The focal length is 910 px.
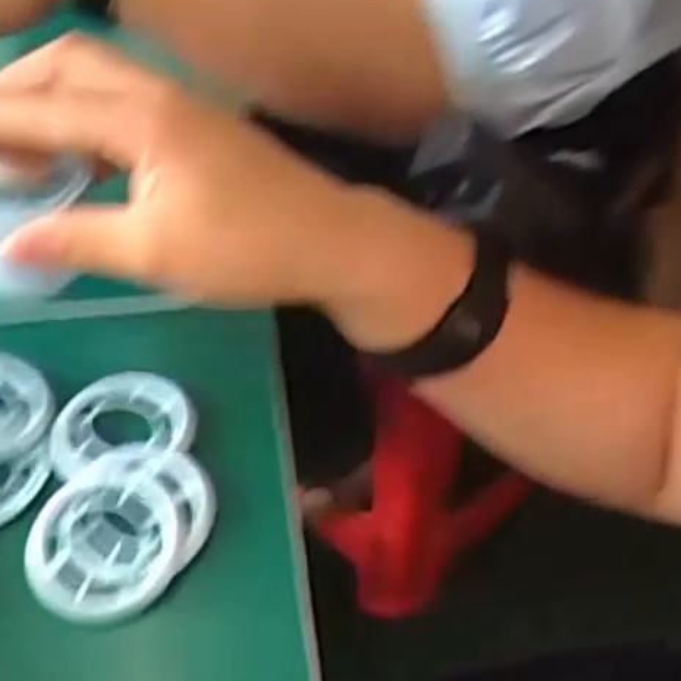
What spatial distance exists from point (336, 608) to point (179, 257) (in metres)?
0.782

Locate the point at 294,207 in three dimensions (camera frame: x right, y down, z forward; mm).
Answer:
(-17, -45, 329)

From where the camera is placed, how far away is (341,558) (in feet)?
3.429

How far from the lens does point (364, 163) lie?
0.600 meters

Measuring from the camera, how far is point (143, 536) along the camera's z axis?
0.333 m

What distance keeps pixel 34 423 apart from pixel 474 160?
205 millimetres

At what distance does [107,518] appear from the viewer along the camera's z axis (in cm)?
33.7

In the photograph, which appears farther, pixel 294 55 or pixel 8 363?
pixel 294 55

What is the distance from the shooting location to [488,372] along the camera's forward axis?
0.390m

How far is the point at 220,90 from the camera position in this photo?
468mm

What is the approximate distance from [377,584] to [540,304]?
0.719 meters

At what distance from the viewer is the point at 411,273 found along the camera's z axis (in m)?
0.350

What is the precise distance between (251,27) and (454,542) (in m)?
0.671

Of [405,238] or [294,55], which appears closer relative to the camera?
[405,238]

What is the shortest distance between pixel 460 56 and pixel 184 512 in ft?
0.902

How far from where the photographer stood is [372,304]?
35.2 centimetres

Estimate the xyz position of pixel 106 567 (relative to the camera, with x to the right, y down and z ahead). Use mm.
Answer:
(-87, 84, 325)

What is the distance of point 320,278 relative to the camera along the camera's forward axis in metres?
0.341

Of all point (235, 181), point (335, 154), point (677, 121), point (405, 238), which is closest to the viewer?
point (235, 181)

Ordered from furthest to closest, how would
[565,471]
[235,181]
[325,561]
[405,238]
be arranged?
[325,561]
[565,471]
[405,238]
[235,181]

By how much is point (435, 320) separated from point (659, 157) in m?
0.498

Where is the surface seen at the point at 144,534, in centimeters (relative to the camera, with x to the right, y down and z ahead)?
(-7.4, 7.4, 33.3)

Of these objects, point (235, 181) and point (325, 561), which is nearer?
point (235, 181)
